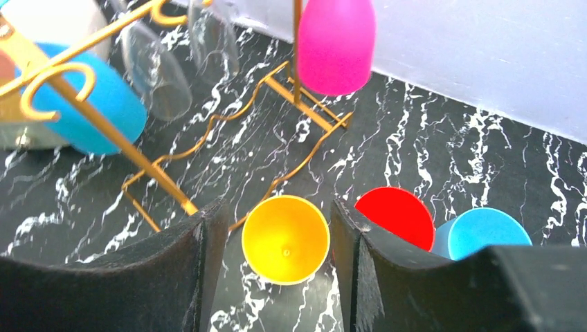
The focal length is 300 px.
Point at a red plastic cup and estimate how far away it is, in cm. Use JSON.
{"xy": [390, 205], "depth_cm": 32.4}
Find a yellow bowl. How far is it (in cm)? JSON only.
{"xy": [286, 233], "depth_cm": 37.2}
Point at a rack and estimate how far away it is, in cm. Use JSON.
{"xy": [43, 69], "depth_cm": 14.5}
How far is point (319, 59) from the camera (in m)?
0.297
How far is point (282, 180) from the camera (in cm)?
48.3
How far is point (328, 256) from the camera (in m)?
0.439
